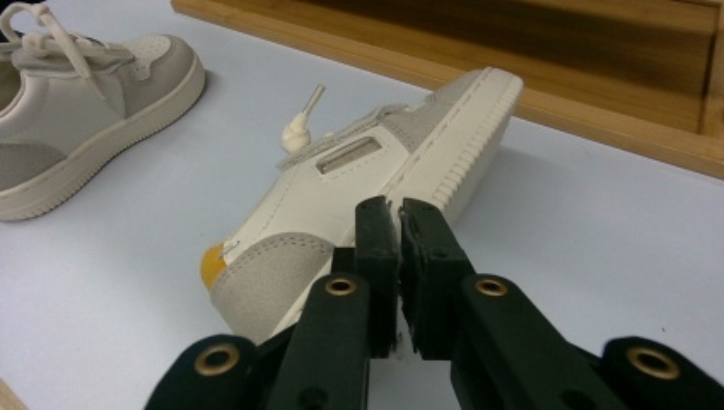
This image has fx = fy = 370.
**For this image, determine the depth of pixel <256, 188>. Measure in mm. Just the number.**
216

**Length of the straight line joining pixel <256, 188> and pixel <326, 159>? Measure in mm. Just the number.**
104

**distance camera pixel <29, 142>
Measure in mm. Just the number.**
193

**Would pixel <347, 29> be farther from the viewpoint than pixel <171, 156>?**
Yep

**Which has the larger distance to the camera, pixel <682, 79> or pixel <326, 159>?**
pixel <682, 79>

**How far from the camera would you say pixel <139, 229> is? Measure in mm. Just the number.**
202

